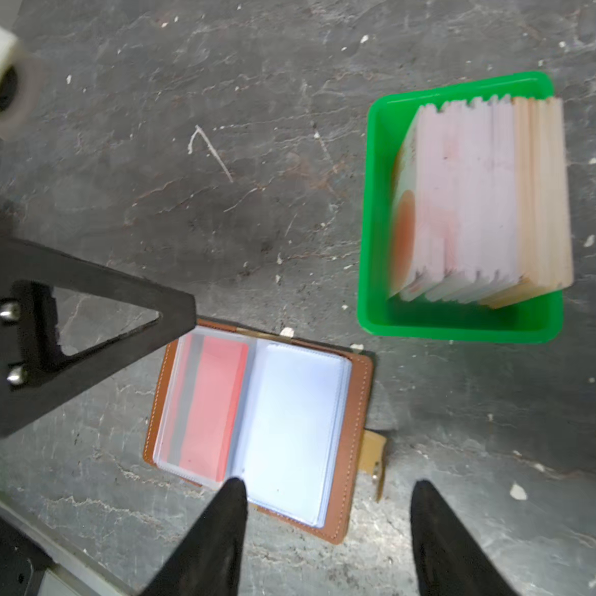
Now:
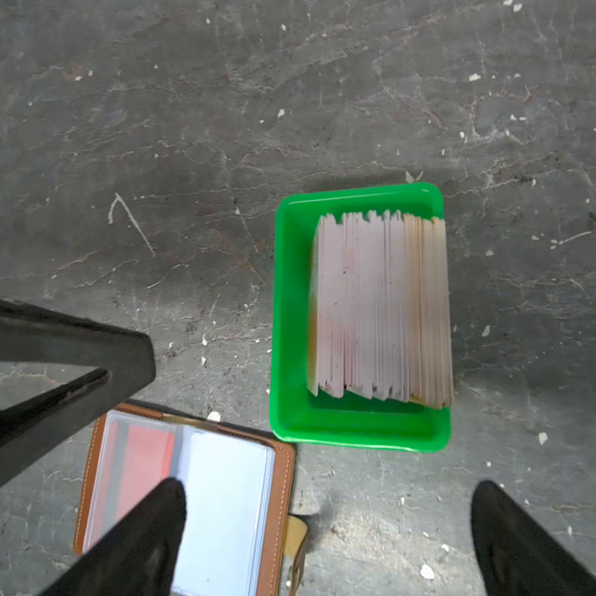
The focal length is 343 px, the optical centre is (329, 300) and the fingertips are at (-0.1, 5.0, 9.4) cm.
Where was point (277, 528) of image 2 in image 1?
[353, 440]
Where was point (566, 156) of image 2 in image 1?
out of view
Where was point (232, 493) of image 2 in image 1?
[305, 405]
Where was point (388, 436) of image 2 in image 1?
[486, 332]
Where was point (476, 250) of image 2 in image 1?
[578, 159]
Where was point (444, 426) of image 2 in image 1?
[556, 313]
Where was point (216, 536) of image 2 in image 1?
[288, 448]
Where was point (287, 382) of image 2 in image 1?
[375, 281]
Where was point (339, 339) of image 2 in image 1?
[439, 224]
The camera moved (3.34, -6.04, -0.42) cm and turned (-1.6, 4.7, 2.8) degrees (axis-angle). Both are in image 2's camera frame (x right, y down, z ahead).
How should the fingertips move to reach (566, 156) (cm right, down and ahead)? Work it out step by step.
Match in image 1: out of view, so can't triangulate
Depth ~ 20.9 cm
Right of the camera ~ 14.6 cm
Down from the camera ~ -8.3 cm
Offset = (right, down, depth) - fingertips = (14.6, -8.3, 20.9) - (-0.1, 5.0, 9.4) = (14.7, -13.3, 11.5) cm
Between the fingers? no
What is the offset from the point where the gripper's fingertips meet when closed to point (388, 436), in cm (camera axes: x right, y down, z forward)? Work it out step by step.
Match in image 1: (486, 332)
Lens distortion: small
Without the rotation = (486, 332) rotated by (1.6, -4.7, -2.8) degrees = (454, 315)
Disparity in y = 315 - 436 = -121 px
Pixels from centre = 315 - 300 = 15 px
Depth = (focal length * move down - pixels from centre * move ahead) / disparity = (343 * (-6.04) - 15 * (-0.42)) / (-121) = (-2071.72 - (-6.3)) / (-121) = -2065.42 / (-121) = 17.1 cm
Right of the camera ~ 2.9 cm
Down from the camera ~ 6.3 cm
Offset = (right, down, depth) - fingertips = (2.9, 6.3, 17.1) - (-0.1, 5.0, 9.4) = (3.0, 1.3, 7.7) cm
Between the fingers? no
